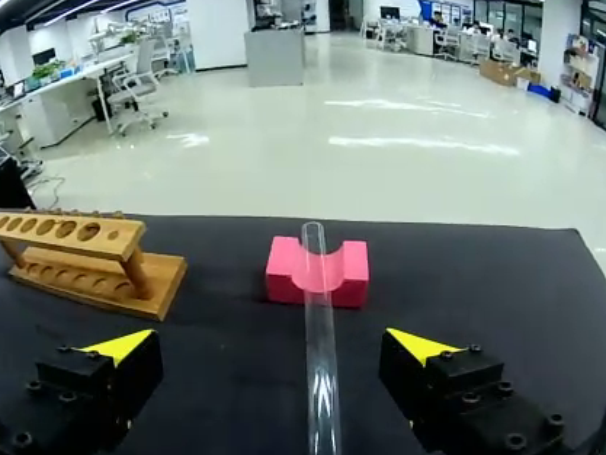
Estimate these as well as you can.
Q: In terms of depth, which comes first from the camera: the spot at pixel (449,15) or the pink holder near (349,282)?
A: pink holder near (349,282)
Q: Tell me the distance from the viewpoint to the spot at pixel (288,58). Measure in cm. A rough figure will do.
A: 329
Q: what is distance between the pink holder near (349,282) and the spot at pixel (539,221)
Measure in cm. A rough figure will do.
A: 206
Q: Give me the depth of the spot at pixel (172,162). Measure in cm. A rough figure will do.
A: 211
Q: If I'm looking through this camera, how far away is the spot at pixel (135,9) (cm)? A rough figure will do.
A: 440
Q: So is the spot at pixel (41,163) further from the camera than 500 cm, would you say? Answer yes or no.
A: no
